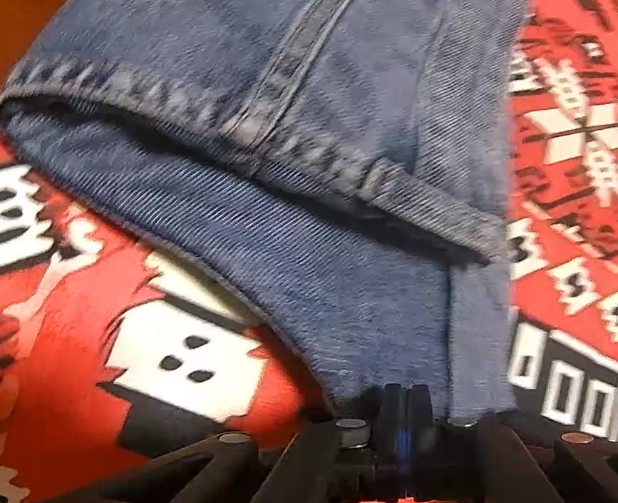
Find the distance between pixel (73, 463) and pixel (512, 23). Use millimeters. Close to 240 millimeters.
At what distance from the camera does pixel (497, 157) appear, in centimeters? About 18.5 centimeters from the camera.
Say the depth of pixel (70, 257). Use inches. Around 6.1 inches.
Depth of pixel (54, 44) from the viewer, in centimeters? It's about 13.5 centimeters away.
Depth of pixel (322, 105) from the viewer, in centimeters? Pixel (322, 105) sits about 15.6 centimeters away.
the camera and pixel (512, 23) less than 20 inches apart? yep
